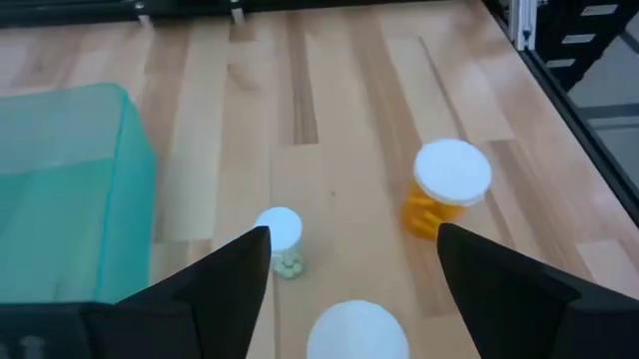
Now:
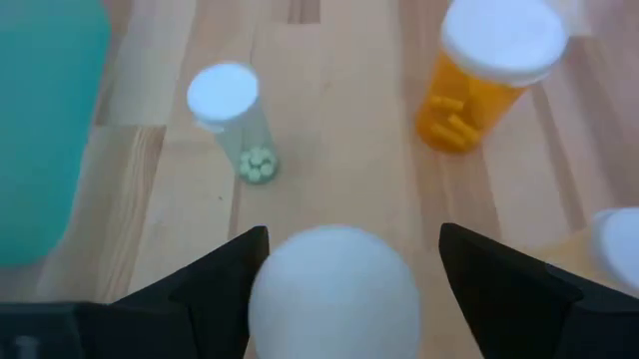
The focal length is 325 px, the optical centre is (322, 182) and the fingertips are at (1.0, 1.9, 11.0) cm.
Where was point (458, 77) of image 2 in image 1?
[427, 196]
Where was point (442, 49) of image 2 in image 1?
[414, 179]
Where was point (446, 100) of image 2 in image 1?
[421, 201]
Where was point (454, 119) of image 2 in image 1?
[428, 214]
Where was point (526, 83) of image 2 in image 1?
[471, 202]
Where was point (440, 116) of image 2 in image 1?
[418, 212]
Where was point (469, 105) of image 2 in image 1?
[437, 204]
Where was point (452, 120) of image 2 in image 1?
[427, 215]
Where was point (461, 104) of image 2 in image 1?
[432, 203]
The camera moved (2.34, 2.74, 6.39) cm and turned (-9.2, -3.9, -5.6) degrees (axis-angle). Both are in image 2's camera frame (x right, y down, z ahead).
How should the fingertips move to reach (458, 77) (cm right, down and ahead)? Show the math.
In image 1: (427, 196)
Lens distortion: small
With the camera's turn undone = (427, 196) rotated by (9.2, 3.9, 5.6) degrees = (453, 155)
Shift in y = 155 - 77 = 78 px
Pixels from centre = 155 - 182 = -27 px
Depth = (focal length · move down - pixels from centre · move ahead) / shift = (325 · 2.74 - (-27) · 6.39) / 78 = (890.5 - (-172.53)) / 78 = 1063.03 / 78 = 13.6 cm
Right of the camera ≈ 5.8 cm
Down from the camera ≈ -4.5 cm
Offset = (right, down, depth) - fingertips = (5.8, -4.5, 13.6) - (1.0, 1.9, 11.0) = (4.8, -6.4, 2.6) cm
Between the fingers? no
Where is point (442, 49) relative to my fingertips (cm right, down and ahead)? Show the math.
In image 1: (414, 179)
Lens distortion: small
With the camera's turn undone = (414, 179) rotated by (9.2, 3.9, 5.6) degrees = (442, 136)
Shift in y = 136 - 49 = 87 px
Pixels from centre = 136 - 182 = -46 px
Depth = (focal length · move down - pixels from centre · move ahead) / shift = (325 · 2.74 - (-46) · 6.39) / 87 = (890.5 - (-293.94)) / 87 = 1184.44 / 87 = 13.6 cm
Right of the camera = (x - centre x) · depth / focal length = (442 - 322) · 13.6 / 325 = 5.0 cm
Down from the camera = (y - centre y) · depth / focal length = (49 - 182) · 13.6 / 325 = -5.6 cm
Offset = (right, down, depth) - fingertips = (5.0, -5.6, 13.6) - (1.0, 1.9, 11.0) = (4.0, -7.5, 2.6) cm
Between the fingers? no
